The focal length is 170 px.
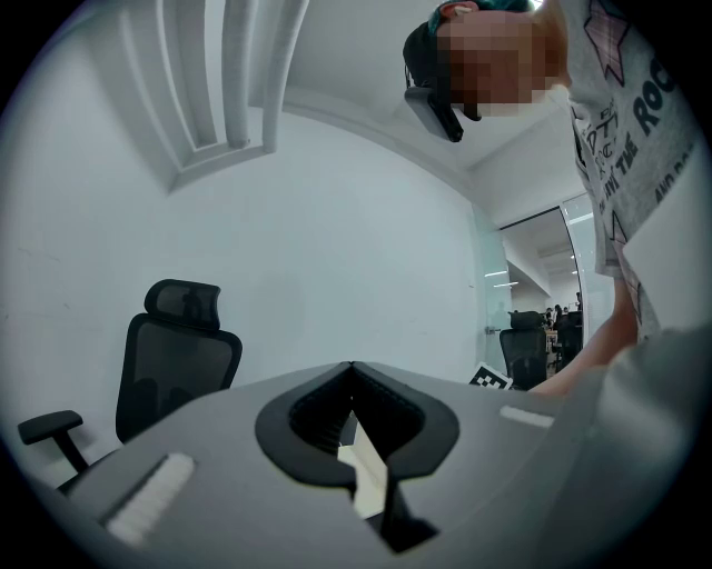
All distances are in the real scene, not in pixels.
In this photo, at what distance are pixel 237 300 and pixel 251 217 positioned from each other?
0.43 meters

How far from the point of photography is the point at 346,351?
842 mm

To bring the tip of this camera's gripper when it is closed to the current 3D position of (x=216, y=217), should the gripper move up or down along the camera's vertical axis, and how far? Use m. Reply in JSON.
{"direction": "up", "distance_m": 0.387}

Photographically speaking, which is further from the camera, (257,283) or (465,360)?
(465,360)

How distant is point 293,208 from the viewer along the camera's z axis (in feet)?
2.78

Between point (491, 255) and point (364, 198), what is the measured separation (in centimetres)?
168.2

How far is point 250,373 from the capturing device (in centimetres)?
64.0

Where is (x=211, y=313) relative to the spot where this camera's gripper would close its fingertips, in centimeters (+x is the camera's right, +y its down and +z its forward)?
(-51.5, 5.8, 38.2)

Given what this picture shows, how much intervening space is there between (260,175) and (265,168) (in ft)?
0.20

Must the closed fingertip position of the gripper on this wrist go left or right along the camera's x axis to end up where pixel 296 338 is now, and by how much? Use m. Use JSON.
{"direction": "left", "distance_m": 0.280}

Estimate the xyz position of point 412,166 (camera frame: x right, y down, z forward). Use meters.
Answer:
(0.556, -1.114, 1.357)

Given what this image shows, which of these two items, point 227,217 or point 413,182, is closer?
point 227,217

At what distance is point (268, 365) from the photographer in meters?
0.68

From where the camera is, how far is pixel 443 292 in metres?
1.22

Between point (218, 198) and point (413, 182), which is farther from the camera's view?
point (413, 182)

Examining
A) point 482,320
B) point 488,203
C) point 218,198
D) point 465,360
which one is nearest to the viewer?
point 218,198

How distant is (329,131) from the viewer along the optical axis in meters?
1.05

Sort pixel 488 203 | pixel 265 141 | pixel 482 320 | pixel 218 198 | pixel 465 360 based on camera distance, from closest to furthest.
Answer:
pixel 218 198 → pixel 265 141 → pixel 465 360 → pixel 482 320 → pixel 488 203

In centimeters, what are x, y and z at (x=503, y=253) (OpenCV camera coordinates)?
(200.9, -39.2, 179.4)

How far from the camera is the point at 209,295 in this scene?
0.51 m

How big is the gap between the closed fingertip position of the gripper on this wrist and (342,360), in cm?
79.9

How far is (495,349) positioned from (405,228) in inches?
61.74

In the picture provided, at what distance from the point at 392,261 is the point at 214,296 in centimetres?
95.2

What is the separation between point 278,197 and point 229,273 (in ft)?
1.59

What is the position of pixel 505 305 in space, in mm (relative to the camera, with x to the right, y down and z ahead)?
(1846, 269, 1619)

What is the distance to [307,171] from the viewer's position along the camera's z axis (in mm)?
915

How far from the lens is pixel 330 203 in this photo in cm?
94.4
